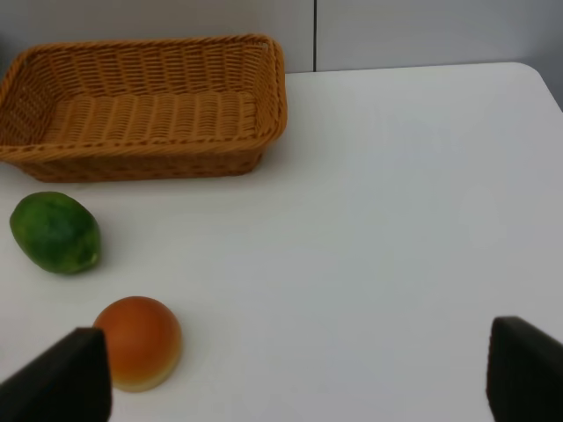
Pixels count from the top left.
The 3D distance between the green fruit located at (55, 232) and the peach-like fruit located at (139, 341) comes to 12.9 centimetres.
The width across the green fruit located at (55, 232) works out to 8.2 centimetres.
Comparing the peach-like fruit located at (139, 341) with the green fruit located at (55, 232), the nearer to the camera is the peach-like fruit.
